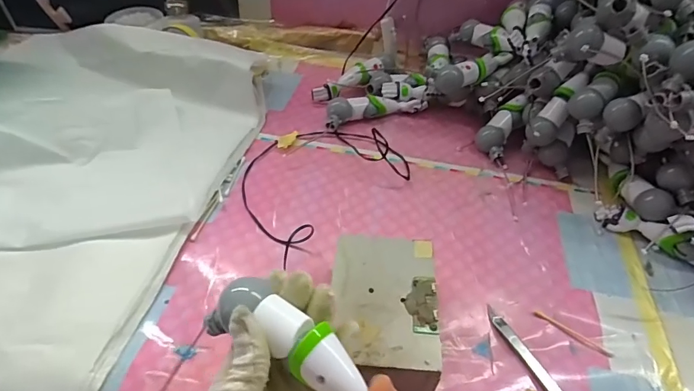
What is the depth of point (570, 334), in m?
0.386
